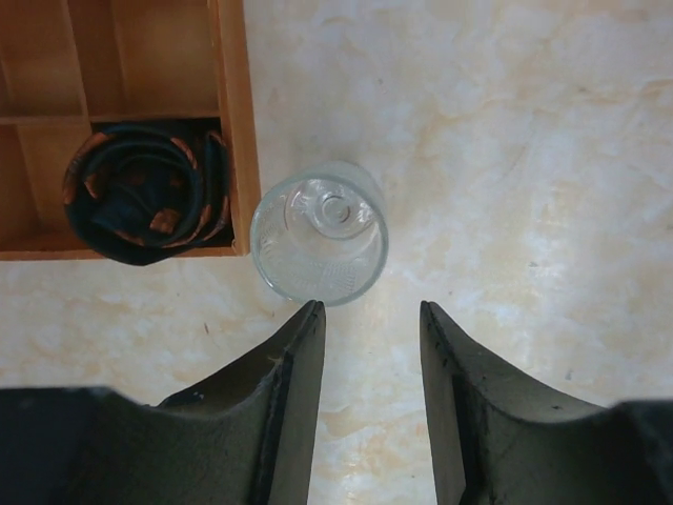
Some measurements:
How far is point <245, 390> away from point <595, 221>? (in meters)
0.311 m
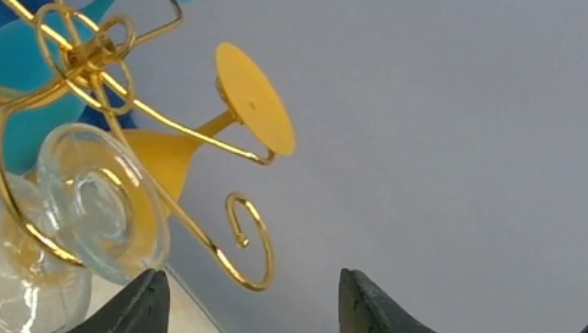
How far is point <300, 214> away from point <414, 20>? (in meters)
0.284 m
